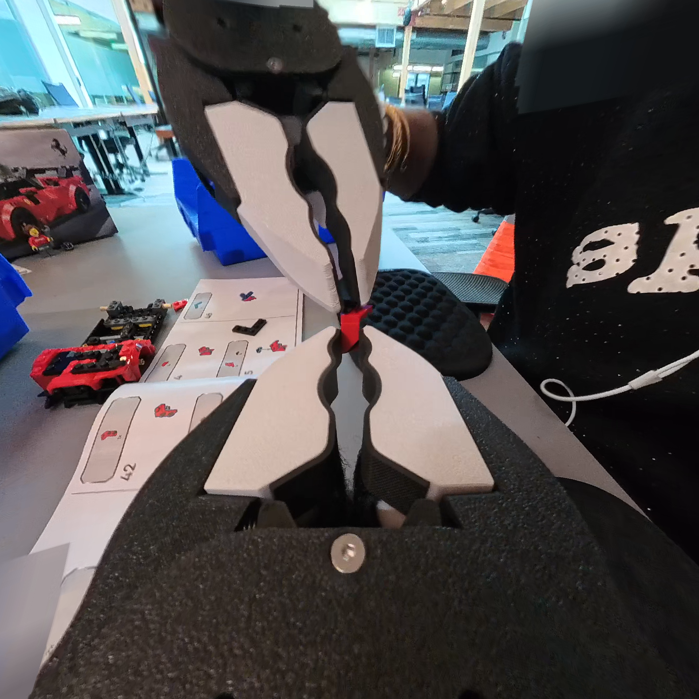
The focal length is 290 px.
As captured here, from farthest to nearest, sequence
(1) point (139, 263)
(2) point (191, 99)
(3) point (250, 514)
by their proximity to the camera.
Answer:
(1) point (139, 263), (2) point (191, 99), (3) point (250, 514)

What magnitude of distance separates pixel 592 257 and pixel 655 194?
0.041m

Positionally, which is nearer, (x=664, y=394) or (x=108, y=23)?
(x=664, y=394)

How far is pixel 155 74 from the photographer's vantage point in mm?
4454

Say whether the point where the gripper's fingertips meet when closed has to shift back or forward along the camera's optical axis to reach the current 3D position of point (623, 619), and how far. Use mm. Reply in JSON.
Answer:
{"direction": "back", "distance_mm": 99}

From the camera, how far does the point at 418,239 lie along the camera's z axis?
2424 millimetres

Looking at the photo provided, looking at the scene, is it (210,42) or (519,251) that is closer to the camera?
(210,42)

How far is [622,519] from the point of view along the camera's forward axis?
142 mm

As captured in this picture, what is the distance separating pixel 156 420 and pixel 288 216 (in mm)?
158

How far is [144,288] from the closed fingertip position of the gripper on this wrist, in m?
0.330

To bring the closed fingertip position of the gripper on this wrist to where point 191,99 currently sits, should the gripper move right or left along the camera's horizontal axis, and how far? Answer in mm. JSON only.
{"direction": "left", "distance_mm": 60}

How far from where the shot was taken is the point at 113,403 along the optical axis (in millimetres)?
194

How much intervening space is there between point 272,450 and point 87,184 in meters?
0.599

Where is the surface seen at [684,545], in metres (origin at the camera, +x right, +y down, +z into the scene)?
(0.166, 0.097, 0.145)

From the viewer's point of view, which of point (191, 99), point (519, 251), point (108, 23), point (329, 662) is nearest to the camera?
point (329, 662)

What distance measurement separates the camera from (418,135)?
0.289 m

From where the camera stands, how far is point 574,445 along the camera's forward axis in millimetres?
192

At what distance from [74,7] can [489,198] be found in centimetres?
779.5

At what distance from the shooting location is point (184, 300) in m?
0.324

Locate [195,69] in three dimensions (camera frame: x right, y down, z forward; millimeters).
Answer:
(-60, -109, 114)

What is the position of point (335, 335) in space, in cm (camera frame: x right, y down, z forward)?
(-0.5, -0.6, 11.7)

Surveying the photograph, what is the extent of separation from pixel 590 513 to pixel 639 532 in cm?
2.0

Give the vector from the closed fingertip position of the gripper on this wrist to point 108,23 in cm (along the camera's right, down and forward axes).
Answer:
(-379.2, -511.2, 446.7)

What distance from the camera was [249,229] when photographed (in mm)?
118

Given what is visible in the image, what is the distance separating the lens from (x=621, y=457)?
175 mm

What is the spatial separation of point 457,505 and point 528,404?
19.4 centimetres
